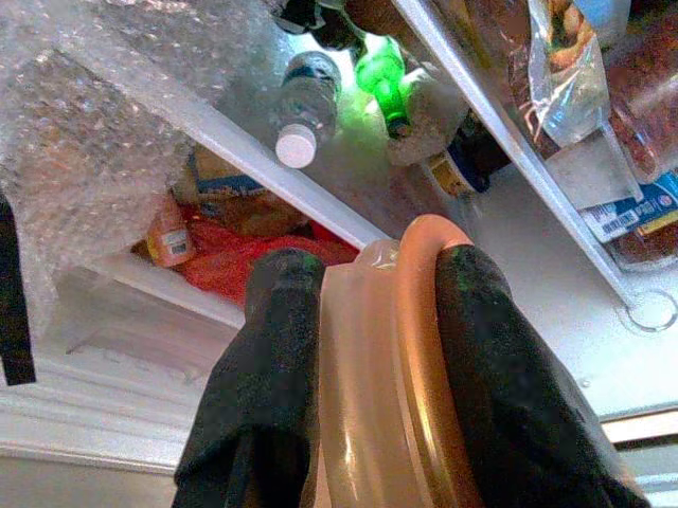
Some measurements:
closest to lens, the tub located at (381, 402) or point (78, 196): tub located at (381, 402)
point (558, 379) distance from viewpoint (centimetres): 6.0
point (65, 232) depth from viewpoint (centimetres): 24.9
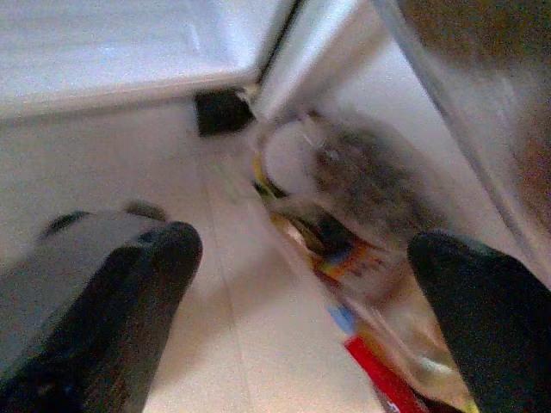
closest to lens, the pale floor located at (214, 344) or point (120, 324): point (120, 324)
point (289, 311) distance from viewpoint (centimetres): 56.6
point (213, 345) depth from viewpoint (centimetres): 54.5
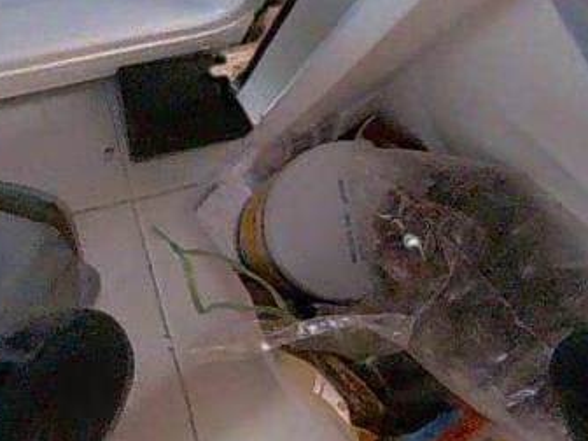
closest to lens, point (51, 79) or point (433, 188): point (433, 188)
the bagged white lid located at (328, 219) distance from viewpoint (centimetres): 36.3
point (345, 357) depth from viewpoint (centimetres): 36.6
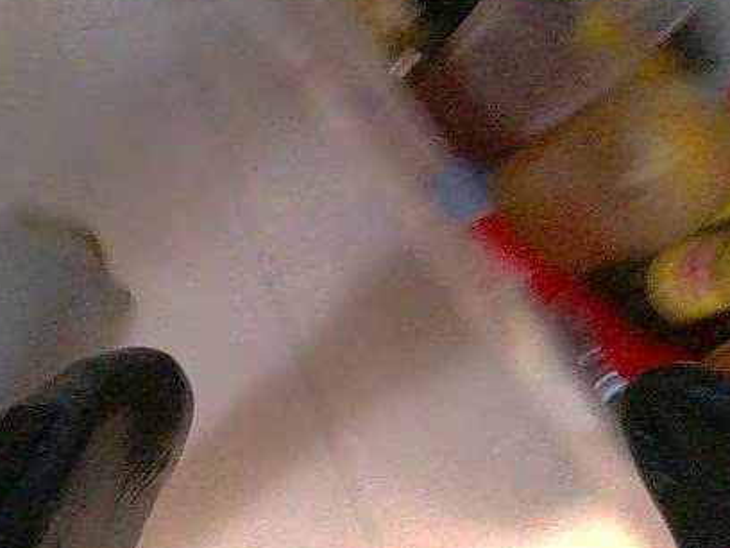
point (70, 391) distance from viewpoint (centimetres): 7.7
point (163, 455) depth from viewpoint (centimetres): 9.5
